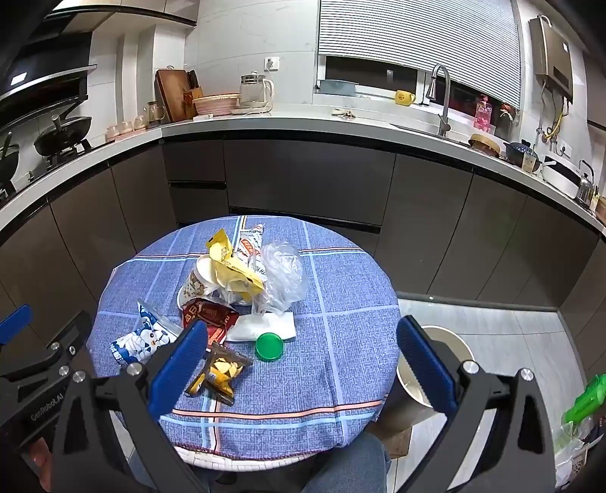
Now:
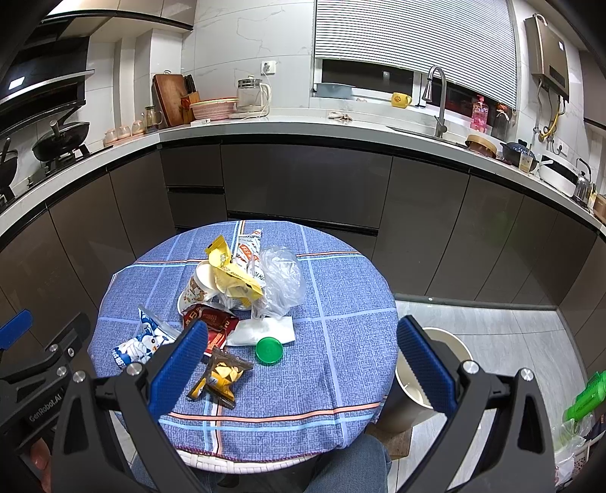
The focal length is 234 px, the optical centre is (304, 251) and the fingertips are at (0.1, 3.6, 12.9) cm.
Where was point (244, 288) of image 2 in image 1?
[245, 282]
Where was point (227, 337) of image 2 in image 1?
[226, 332]
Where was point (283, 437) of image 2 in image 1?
[283, 435]
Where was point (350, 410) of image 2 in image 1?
[351, 408]
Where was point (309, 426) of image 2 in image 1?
[309, 424]
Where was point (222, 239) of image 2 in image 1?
[223, 233]
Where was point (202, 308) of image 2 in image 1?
[201, 302]
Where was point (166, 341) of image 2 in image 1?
[164, 336]
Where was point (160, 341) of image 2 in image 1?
[159, 335]
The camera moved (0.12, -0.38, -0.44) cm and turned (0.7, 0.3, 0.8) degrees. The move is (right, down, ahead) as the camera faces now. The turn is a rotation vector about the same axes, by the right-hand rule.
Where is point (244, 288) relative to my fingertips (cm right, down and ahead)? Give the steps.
In image 1: (245, 282)
Lens distortion: small
Corrected for the turn = (245, 282) rotated by (-0.7, -0.3, -0.8) degrees = (244, 286)
Parallax in y = 286 − 288 = -2 px, too small to triangulate
Estimated depth ≈ 27.7 cm
Right of the camera = (x − centre x) × depth / focal length = (244 − 304) × 27.7 / 234 = -7.1 cm
Down from the camera = (y − centre y) × depth / focal length = (288 − 251) × 27.7 / 234 = 4.4 cm
From the fingertips = (right, down, depth) − fingertips = (-7.1, 4.4, 27.7) − (0.1, 3.6, 12.9) = (-7.2, 0.8, 14.8) cm
If I closed now, would that point be between the fingertips? no
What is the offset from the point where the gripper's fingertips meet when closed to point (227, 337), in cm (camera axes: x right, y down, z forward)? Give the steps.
In image 1: (226, 332)
Lens distortion: small
Corrected for the turn = (226, 332) rotated by (-0.7, -0.3, -0.8) degrees = (225, 336)
Parallax in x = 225 − 227 = -2 px, too small to triangulate
Estimated depth ≈ 30.1 cm
Right of the camera ≈ -10.9 cm
Down from the camera ≈ 12.0 cm
From the fingertips = (right, down, depth) − fingertips = (-10.9, 12.0, 30.1) − (0.1, 3.6, 12.9) = (-11.0, 8.4, 17.2) cm
If I closed now, would that point be between the fingertips? no
